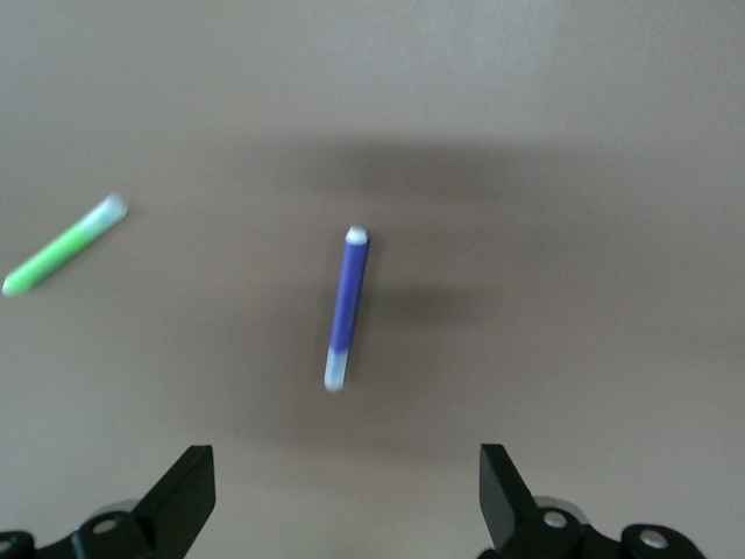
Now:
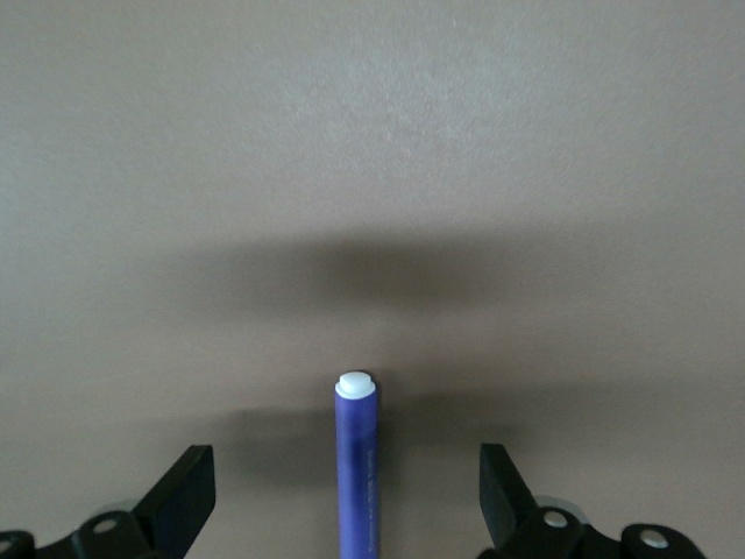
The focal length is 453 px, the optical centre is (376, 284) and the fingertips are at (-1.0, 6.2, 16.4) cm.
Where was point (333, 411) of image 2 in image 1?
[341, 255]
